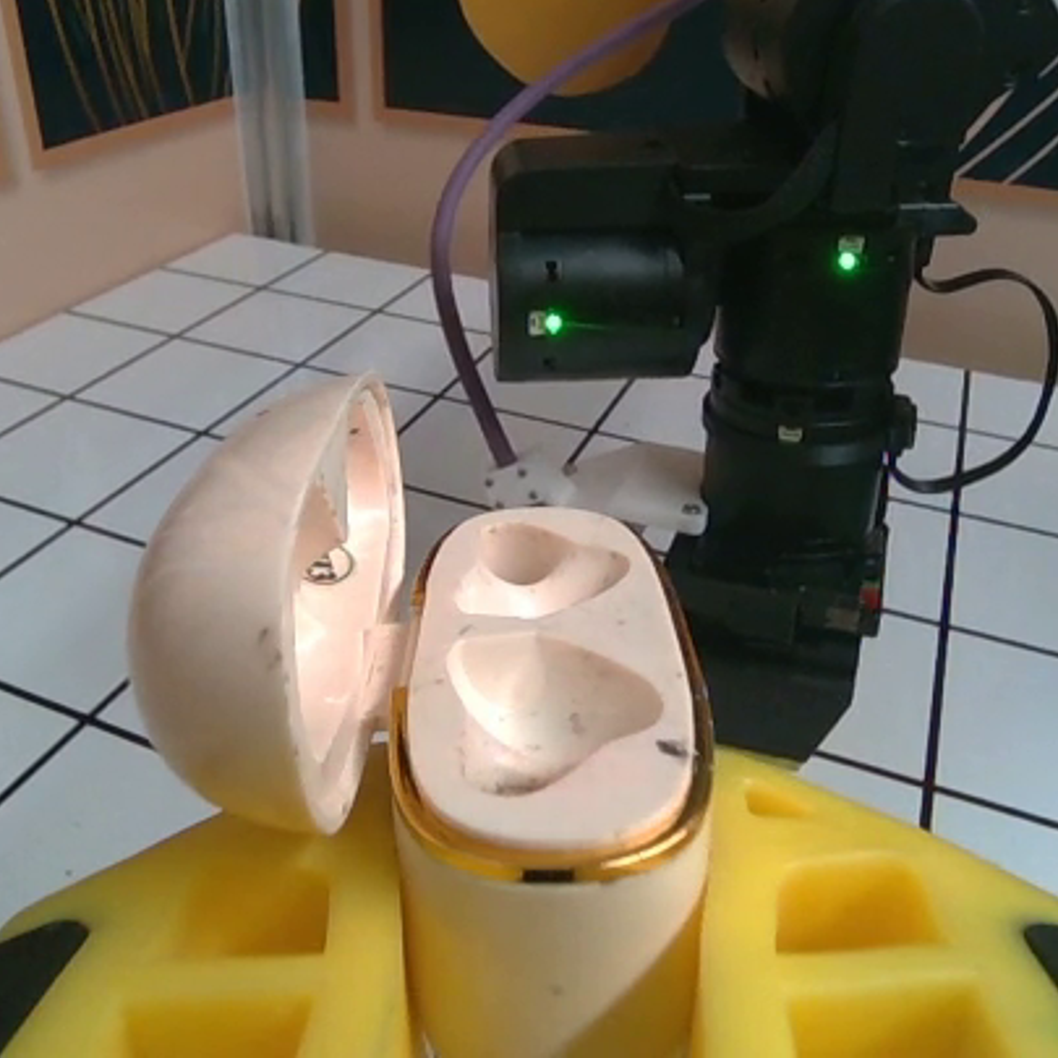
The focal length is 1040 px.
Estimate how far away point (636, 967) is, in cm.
6.4
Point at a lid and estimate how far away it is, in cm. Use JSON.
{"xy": [267, 646], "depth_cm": 6.8}
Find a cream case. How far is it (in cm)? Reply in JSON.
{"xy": [534, 693], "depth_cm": 7.5}
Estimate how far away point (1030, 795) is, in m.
0.373
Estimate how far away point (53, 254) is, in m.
0.713
